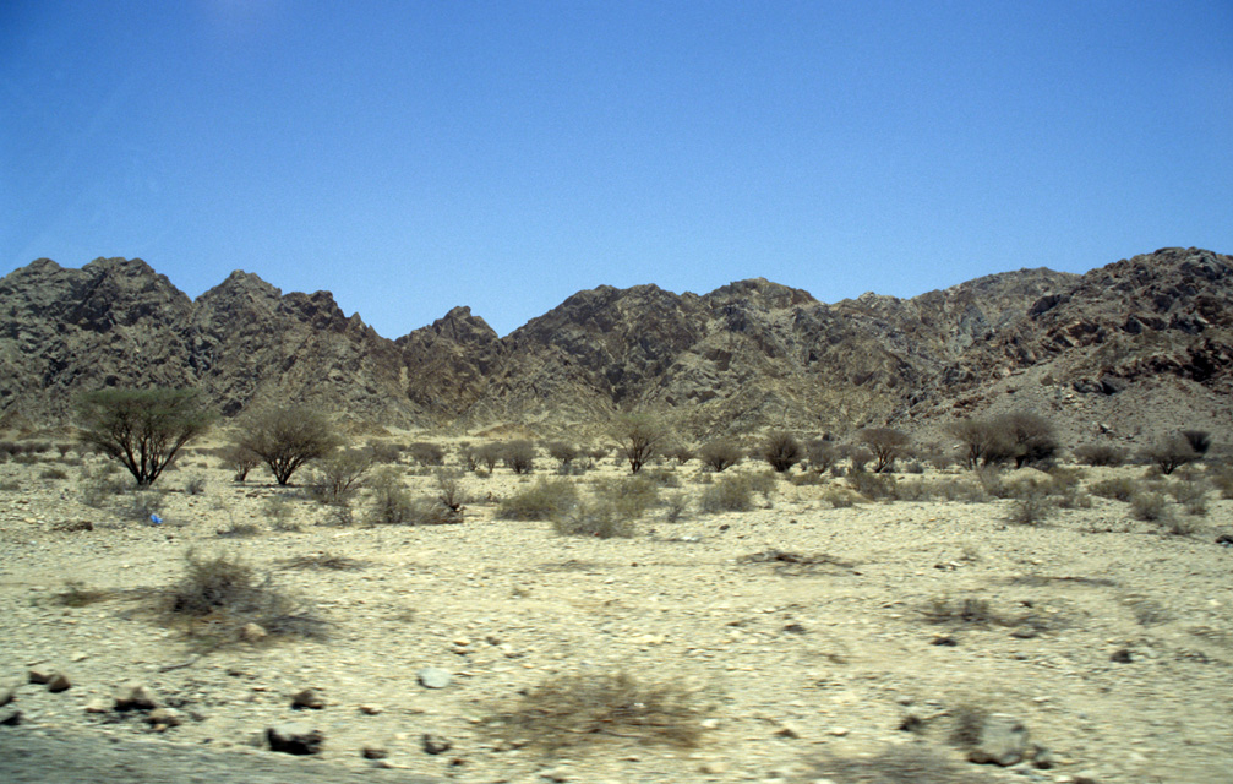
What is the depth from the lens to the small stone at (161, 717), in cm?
502.0
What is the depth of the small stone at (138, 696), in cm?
519.7
